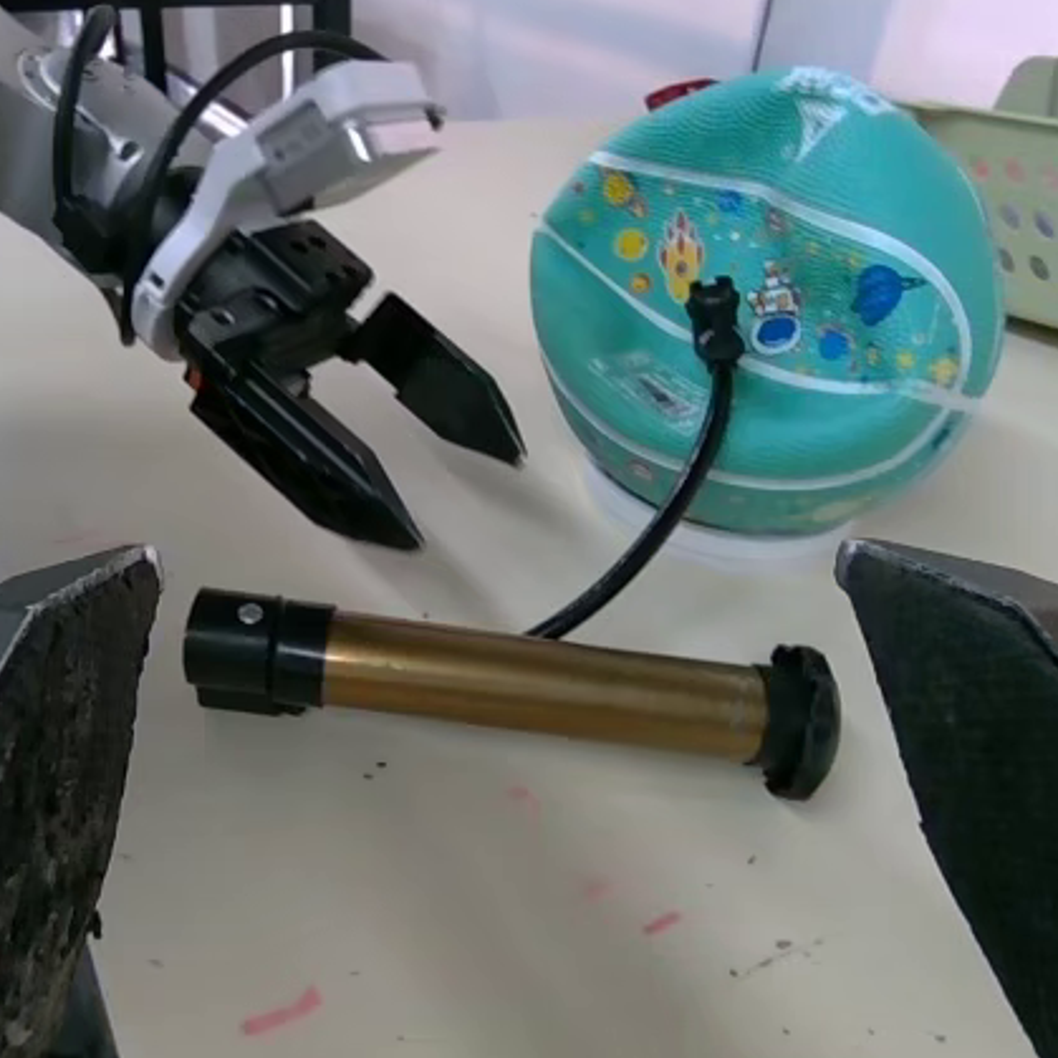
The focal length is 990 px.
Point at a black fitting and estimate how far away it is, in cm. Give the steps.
Pixel: (801, 690)
Opposite edges: (790, 799), (806, 646)
Size in pixels = sqrt((806 - 790)^2 + (799 - 646)^2) = 154 px
Actual size ≈ 4.3 cm
Depth = focal length * actual size / size in pixels = 990 * 4.3 / 154 = 27.6 cm
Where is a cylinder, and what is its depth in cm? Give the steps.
Pixel: (258, 652)
Opposite edges: (184, 646), (836, 727)
Size in pixels = sqrt((836 - 184)^2 + (727 - 646)^2) = 657 px
Actual size ≈ 18.2 cm
Depth = focal length * actual size / size in pixels = 990 * 18.2 / 657 = 27.4 cm
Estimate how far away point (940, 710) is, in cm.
8.4
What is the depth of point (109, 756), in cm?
8.6
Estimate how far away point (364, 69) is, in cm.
27.7
